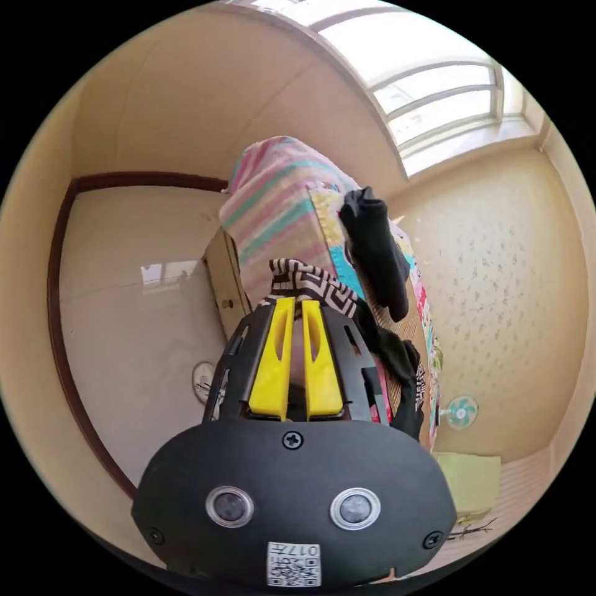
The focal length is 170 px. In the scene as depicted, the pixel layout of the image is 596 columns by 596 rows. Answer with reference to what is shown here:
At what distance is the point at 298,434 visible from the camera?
48mm

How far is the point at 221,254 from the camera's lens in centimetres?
70.9

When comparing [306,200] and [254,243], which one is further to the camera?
[254,243]

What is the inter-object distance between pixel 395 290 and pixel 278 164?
1.408 feet

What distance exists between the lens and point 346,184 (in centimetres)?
41.9

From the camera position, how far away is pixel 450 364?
1.435 metres

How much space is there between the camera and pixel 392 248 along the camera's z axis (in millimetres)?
334

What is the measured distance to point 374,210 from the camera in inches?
12.23

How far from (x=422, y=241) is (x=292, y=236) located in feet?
5.749

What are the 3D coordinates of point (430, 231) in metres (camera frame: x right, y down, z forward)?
(1.327, -0.746, 1.393)

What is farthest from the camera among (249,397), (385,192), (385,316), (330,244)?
(385,192)

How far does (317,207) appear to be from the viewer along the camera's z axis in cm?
34.4

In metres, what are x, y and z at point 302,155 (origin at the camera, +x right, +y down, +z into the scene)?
(0.007, -0.386, 0.356)

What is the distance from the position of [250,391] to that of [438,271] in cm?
200.0

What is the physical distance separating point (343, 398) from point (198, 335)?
0.840 metres

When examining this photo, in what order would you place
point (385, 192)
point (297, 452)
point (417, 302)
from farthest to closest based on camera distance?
1. point (385, 192)
2. point (417, 302)
3. point (297, 452)

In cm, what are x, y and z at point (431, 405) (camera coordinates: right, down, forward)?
(108.3, 82.7, 105.8)

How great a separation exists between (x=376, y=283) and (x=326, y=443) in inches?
15.33

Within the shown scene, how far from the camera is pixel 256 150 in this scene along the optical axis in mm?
409

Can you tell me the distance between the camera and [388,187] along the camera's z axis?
1400mm

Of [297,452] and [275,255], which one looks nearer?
[297,452]

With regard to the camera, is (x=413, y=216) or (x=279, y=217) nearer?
(x=279, y=217)

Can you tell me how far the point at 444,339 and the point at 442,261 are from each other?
81.2 centimetres
